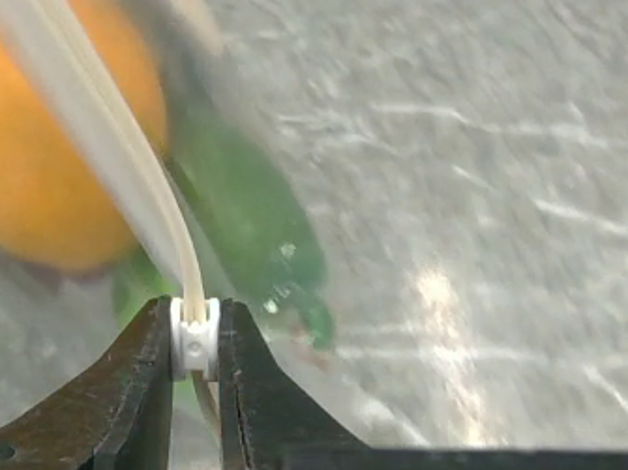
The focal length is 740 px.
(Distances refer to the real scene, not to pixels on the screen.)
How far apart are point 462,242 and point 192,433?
0.160 m

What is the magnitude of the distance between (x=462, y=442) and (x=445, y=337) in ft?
0.158

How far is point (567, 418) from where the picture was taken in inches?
12.81

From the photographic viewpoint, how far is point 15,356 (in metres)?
0.383

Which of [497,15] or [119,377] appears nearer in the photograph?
[119,377]

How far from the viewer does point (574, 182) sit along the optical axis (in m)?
0.377

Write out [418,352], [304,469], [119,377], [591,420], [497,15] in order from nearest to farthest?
[304,469] → [119,377] → [591,420] → [418,352] → [497,15]

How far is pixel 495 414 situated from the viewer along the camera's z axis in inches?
13.02

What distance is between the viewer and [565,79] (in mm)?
406

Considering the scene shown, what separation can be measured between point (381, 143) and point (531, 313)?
4.75 inches

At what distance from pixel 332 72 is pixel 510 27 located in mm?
102

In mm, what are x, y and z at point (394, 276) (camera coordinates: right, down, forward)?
(38, 20, 369)

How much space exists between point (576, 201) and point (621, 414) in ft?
0.340

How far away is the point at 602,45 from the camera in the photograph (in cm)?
41.3

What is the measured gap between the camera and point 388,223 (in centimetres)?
38.3

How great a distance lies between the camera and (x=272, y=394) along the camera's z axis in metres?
0.095

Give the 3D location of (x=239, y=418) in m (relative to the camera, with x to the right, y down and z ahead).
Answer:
(-0.009, 0.022, 0.087)

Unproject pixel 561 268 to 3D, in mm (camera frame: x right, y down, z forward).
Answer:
(113, 16, 357)

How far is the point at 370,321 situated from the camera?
1.182 ft

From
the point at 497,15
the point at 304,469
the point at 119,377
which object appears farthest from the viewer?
the point at 497,15

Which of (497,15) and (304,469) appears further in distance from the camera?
(497,15)

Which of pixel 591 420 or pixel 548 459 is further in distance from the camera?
pixel 591 420

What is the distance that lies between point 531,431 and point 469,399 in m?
0.028
